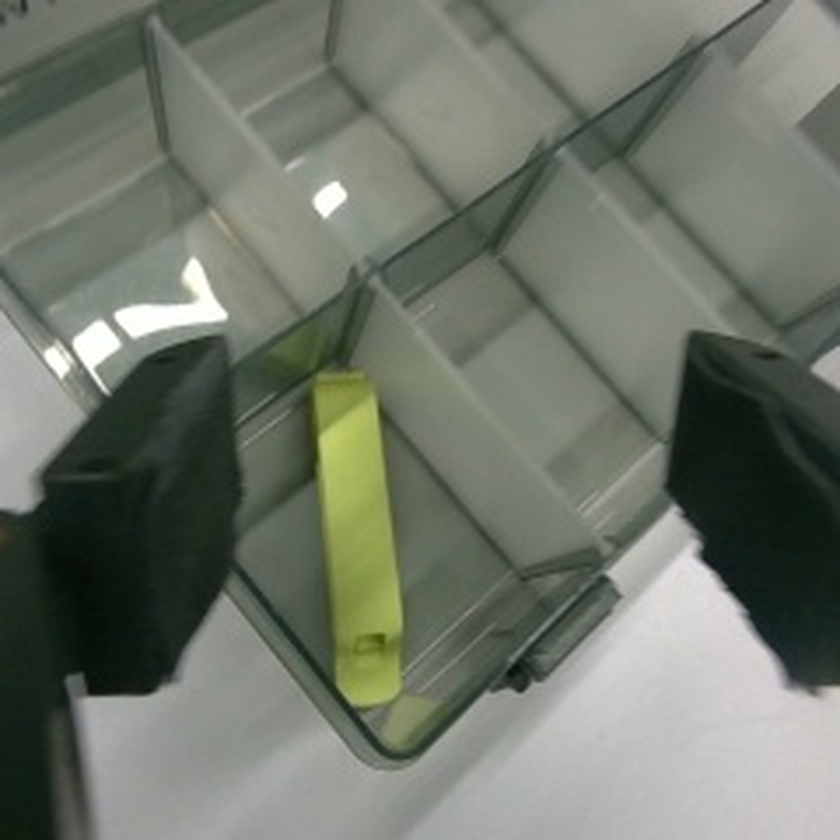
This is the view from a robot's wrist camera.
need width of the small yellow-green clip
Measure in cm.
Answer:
1.4 centimeters
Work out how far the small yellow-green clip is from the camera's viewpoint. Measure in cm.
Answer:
Its depth is about 15.6 centimeters.
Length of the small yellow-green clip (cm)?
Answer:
It comes to about 6.6 centimeters.
